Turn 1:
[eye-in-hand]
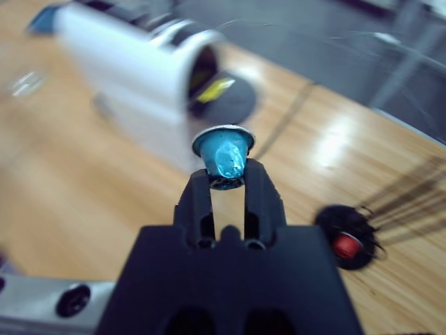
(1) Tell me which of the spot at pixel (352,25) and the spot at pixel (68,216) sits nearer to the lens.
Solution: the spot at pixel (68,216)
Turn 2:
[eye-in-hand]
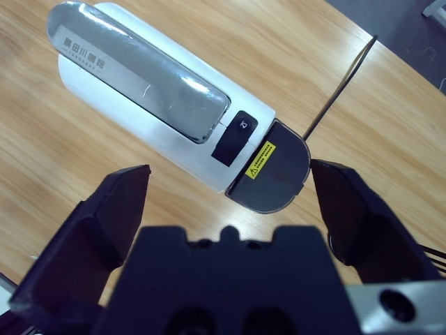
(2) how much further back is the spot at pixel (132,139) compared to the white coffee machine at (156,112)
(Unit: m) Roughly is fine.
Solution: approximately 0.21 metres
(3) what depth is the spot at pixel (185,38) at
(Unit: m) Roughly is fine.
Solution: approximately 0.39 metres
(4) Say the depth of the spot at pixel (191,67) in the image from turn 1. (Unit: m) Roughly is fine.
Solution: approximately 0.24 metres
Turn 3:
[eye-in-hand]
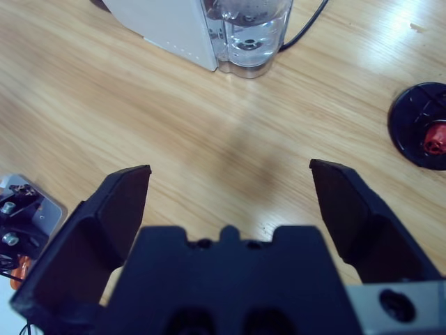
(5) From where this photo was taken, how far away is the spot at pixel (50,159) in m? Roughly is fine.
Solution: approximately 0.30 metres
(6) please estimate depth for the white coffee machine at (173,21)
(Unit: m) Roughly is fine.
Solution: approximately 0.23 metres
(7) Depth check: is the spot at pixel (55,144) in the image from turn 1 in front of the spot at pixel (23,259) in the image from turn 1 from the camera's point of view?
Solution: no
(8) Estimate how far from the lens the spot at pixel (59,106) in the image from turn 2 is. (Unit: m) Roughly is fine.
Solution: approximately 0.38 metres
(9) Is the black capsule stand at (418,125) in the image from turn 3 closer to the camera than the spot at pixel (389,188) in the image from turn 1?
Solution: yes
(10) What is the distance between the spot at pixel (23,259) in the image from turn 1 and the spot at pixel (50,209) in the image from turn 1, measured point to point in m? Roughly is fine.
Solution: approximately 0.08 metres
